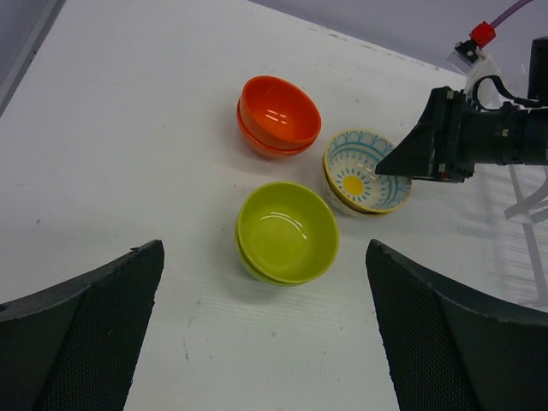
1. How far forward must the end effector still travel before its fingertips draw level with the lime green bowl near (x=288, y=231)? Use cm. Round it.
16 cm
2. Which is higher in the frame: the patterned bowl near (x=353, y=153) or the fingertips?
the patterned bowl near (x=353, y=153)
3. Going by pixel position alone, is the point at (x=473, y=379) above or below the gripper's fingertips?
below
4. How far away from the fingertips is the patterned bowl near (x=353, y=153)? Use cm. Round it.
35 cm
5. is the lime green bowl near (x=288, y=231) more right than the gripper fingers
yes
